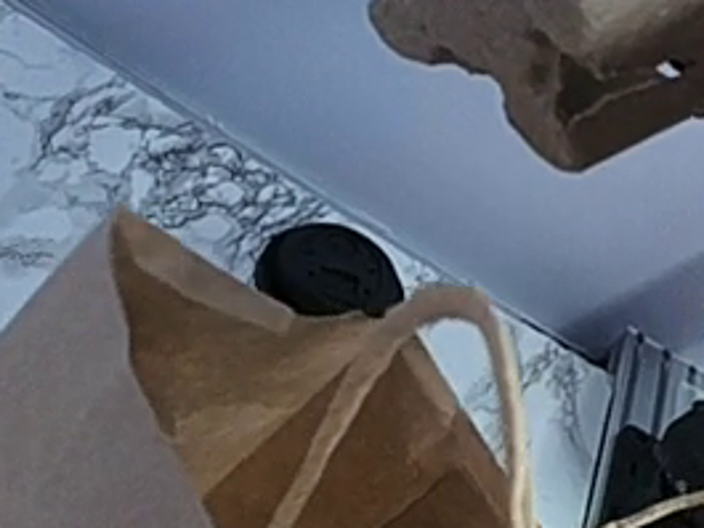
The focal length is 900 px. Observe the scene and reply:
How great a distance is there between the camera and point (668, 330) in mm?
754

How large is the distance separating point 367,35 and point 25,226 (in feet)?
1.01

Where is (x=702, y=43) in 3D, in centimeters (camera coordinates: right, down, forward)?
(5.9, -3.8, 14.2)

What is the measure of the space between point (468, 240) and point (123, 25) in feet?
1.22

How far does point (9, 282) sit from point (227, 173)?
0.700 ft

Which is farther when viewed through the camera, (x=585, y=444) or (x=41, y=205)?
(x=585, y=444)

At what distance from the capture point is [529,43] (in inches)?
5.83

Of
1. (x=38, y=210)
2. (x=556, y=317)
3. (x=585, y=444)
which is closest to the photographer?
(x=38, y=210)

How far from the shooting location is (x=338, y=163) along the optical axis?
0.79 metres

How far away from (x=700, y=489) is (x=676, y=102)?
1.414 feet

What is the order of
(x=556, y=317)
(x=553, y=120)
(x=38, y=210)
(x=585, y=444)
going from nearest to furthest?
(x=553, y=120) < (x=38, y=210) < (x=585, y=444) < (x=556, y=317)

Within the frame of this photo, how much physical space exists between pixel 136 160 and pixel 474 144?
0.891 feet

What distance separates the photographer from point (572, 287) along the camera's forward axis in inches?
30.22

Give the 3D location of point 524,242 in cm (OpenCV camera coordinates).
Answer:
(14.8, -1.8, 76.0)

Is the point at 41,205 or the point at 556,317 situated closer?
the point at 41,205

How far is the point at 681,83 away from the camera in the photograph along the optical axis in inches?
6.08

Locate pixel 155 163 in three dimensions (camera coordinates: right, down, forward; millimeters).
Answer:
(-154, -77, 689)

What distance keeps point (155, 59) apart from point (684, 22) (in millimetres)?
721

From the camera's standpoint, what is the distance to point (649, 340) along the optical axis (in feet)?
2.52

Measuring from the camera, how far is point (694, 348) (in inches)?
29.72

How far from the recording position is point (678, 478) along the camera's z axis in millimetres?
529

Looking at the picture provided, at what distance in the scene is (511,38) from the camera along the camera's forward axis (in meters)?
0.15
